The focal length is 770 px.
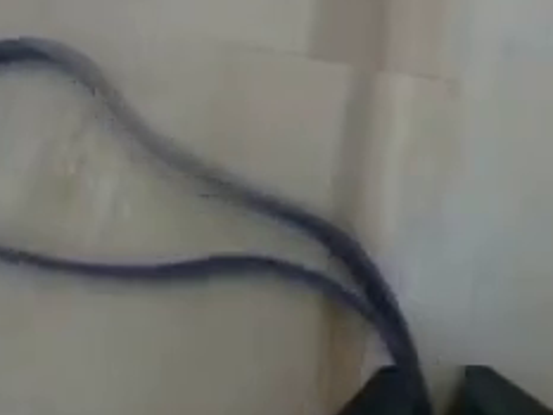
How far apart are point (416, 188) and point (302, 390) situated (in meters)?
0.03

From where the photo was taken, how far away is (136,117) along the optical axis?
102mm

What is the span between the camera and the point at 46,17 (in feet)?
0.34

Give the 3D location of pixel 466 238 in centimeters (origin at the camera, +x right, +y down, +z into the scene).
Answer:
(2.5, 0.4, 9.9)

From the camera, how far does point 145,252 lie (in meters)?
0.10

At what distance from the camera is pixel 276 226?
100 millimetres

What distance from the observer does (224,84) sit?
0.335 feet

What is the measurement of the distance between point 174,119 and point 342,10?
0.086ft

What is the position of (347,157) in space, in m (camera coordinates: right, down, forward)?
(0.009, -0.006, 0.101)

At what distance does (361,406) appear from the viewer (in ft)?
0.29

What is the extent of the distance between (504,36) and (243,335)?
0.05 metres

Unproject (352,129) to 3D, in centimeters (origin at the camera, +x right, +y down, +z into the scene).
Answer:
(1.0, -1.0, 10.1)

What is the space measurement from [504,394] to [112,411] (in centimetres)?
4.9

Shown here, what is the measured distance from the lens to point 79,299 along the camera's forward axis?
0.324ft

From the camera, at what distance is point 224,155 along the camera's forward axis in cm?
10.1

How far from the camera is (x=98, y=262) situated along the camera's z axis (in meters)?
0.10

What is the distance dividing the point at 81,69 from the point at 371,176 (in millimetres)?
39

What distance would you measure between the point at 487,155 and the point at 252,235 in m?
0.03
